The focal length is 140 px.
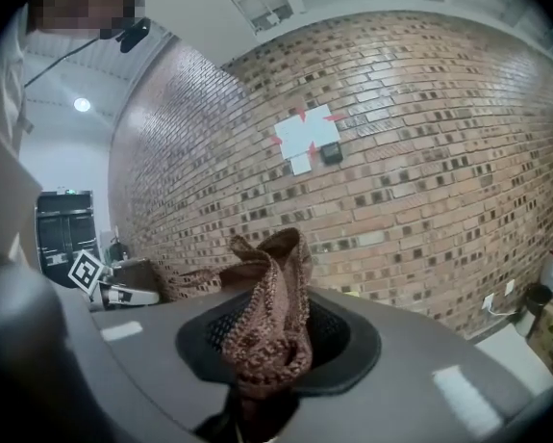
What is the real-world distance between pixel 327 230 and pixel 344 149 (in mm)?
390

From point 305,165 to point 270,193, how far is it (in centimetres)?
23.2

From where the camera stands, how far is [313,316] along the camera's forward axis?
0.076m

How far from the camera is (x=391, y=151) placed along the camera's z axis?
49.8 centimetres

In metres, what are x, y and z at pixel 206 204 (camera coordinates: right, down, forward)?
(-0.504, -0.117, 0.983)

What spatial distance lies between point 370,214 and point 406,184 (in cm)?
21.4

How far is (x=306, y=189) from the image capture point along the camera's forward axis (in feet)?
2.244

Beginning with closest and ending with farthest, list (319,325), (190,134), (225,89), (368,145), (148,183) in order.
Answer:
(319,325)
(368,145)
(225,89)
(190,134)
(148,183)

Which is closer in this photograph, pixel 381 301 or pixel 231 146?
pixel 381 301

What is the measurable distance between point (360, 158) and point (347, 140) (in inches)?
4.14

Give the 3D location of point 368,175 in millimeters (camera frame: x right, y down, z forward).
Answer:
(410, -200, 558)

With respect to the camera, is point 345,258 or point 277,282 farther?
point 345,258

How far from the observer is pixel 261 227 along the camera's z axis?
2.674ft

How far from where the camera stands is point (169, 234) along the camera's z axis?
1268 mm

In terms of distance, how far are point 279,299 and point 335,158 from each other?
2.216 feet

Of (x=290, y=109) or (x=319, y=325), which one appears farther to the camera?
(x=290, y=109)

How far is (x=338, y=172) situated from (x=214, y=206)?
790 mm

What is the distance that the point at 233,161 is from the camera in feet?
2.767

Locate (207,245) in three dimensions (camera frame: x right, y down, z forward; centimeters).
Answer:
(-51.7, 17.9, 102.7)

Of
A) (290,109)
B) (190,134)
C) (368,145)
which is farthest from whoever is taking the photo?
(190,134)

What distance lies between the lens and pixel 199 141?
0.960m

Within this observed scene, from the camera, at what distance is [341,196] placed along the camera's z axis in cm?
62.0

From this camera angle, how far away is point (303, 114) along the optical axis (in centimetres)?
63.4
